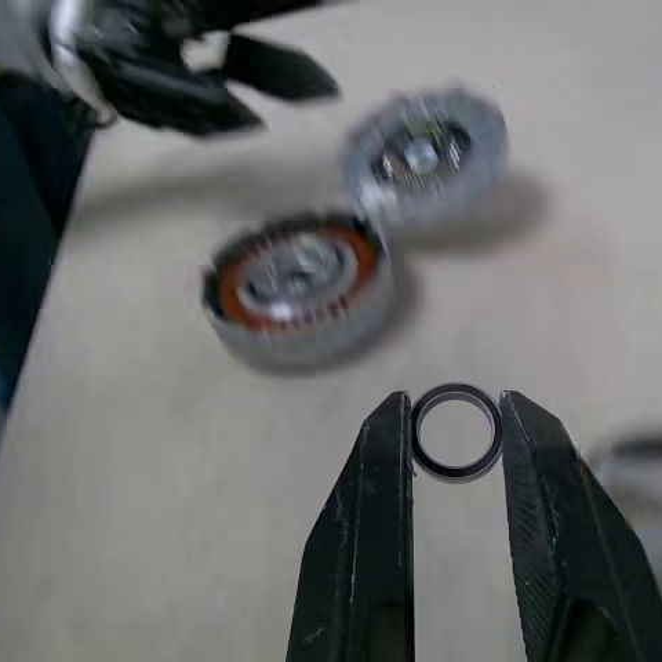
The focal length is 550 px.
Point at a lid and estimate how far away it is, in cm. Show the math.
Pixel: (424, 157)
Opposite edges: (358, 209), (493, 103)
Span in the image = √((493 - 358)² + (209 - 103)²) = 172 px
Real span ≈ 8.9 cm
Depth = focal length × real span / span in the image = 550 × 8.9 / 172 = 28.5 cm
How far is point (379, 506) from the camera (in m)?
0.072
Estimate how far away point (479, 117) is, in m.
0.271
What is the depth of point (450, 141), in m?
0.271
